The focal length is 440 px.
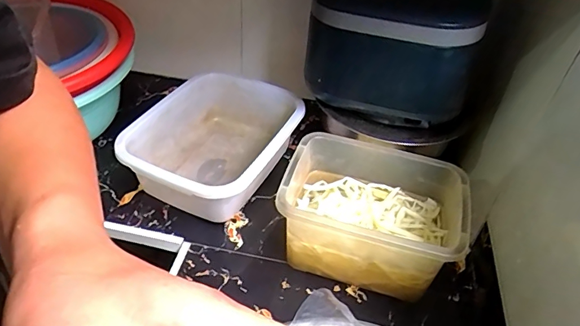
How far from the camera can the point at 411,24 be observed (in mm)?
541

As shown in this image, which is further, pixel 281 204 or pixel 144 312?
pixel 281 204

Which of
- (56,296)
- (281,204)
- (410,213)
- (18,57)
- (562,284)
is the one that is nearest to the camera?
(56,296)

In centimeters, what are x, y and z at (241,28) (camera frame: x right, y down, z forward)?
(-11.6, -32.2, 105.0)

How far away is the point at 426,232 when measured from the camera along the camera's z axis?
0.63m

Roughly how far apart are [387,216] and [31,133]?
501mm

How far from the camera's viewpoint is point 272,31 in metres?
1.01

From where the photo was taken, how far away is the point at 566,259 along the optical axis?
479mm

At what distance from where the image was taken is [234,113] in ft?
2.99

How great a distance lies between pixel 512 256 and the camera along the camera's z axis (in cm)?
55.1

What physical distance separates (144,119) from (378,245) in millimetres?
470

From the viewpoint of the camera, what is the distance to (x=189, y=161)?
880mm

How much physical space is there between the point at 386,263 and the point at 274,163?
0.31 metres

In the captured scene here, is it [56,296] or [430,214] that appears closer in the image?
[56,296]

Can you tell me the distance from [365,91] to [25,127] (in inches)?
19.06

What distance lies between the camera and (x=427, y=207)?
0.66 meters

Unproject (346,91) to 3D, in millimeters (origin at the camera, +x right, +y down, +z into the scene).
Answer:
(87, -111, 679)

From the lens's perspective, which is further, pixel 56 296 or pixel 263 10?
pixel 263 10

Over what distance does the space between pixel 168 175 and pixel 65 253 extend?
0.51 meters

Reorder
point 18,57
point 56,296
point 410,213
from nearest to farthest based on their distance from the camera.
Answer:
point 56,296, point 18,57, point 410,213

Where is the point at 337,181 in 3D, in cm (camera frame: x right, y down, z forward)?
(7.7, 3.1, 71.4)

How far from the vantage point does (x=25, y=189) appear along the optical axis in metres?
0.22

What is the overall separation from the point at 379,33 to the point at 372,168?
21.2 centimetres
